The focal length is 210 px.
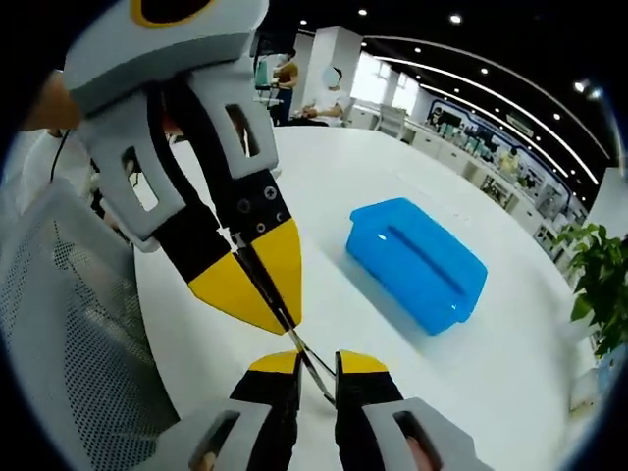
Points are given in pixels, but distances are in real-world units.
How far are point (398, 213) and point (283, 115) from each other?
7.643 feet

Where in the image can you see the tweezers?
(305,358)

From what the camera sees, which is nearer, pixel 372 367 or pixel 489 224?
pixel 372 367

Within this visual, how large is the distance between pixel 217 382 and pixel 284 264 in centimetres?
12.7

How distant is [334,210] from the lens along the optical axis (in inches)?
12.51

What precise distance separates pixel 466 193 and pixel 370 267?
2.050 feet

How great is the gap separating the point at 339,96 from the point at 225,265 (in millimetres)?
2281

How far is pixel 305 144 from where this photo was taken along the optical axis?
0.546 metres

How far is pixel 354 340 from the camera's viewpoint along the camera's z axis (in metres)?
0.176

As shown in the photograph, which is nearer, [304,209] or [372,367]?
[372,367]

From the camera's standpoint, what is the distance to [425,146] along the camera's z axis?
82.66 inches

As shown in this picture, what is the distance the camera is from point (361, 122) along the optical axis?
2571 millimetres

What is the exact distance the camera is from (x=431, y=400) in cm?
13.5

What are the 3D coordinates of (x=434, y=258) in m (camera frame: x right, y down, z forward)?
(0.168, 0.012, 0.263)

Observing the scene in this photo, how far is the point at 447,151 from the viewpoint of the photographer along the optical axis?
6.236 feet

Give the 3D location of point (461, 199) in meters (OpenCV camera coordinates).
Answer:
(0.447, -0.157, 0.514)

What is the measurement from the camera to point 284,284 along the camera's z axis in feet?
0.276

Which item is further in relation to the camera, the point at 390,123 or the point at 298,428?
the point at 390,123
